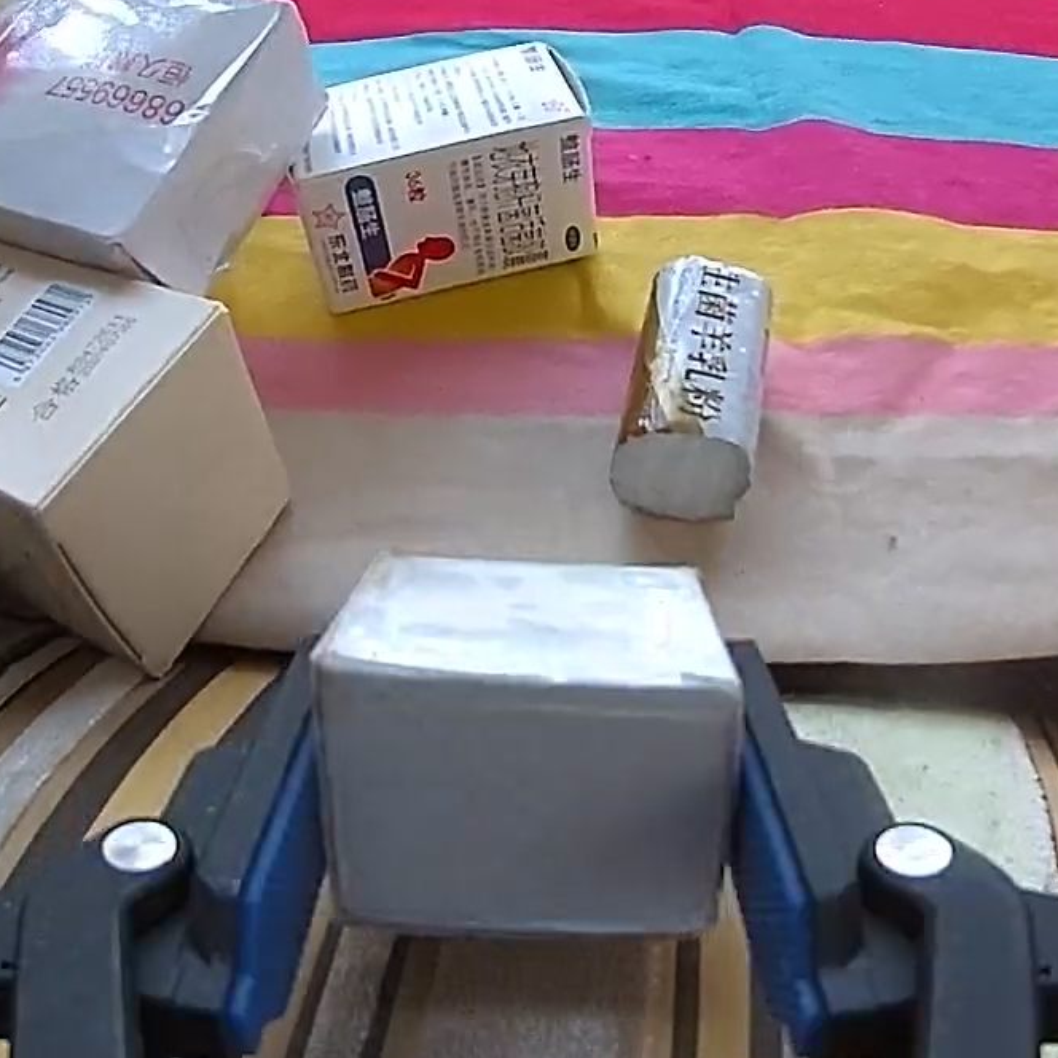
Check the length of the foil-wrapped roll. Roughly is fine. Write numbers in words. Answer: five centimetres
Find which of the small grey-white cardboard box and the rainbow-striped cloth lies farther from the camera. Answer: the rainbow-striped cloth
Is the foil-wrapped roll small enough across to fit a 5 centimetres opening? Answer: yes
